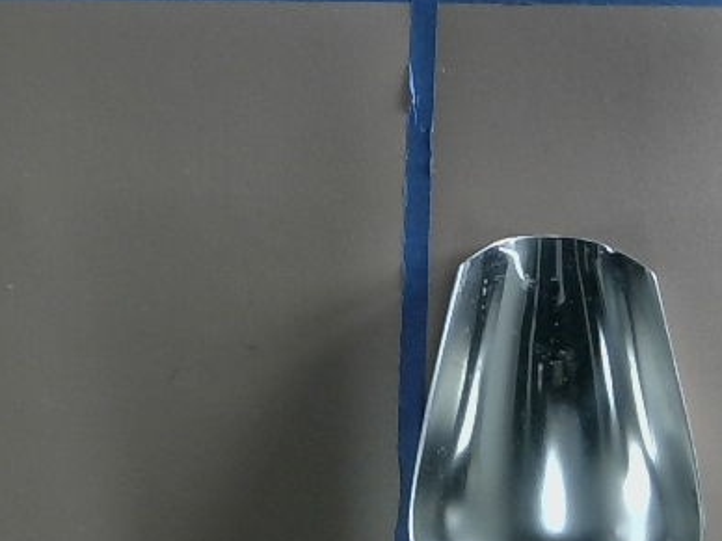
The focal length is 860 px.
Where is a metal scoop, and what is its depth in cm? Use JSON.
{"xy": [557, 461], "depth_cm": 30.2}
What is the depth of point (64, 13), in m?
0.336
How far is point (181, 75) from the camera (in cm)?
33.5
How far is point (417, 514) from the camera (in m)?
0.304
